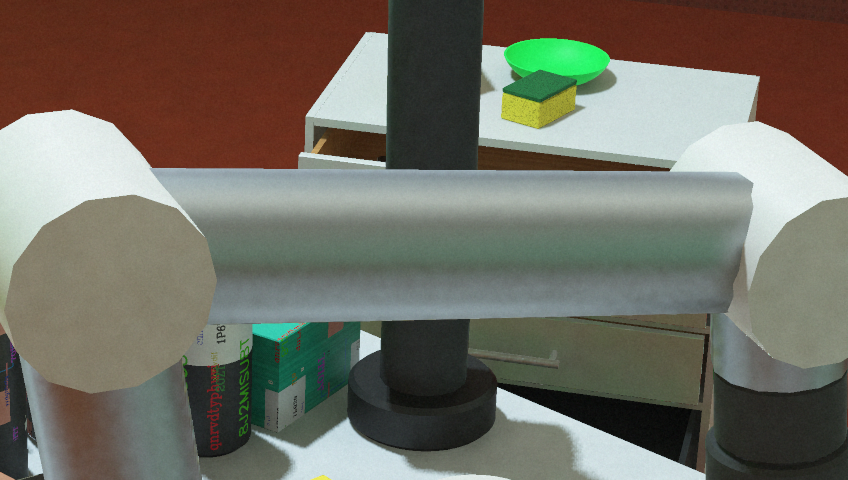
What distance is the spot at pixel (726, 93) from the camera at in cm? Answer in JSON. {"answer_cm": 317}
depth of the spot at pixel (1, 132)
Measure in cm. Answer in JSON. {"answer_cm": 117}
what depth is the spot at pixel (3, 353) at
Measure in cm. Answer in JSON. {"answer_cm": 168}
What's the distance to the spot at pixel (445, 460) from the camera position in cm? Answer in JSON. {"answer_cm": 179}
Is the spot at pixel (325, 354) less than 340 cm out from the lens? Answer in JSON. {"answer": true}
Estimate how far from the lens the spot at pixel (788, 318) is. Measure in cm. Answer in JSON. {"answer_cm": 127}
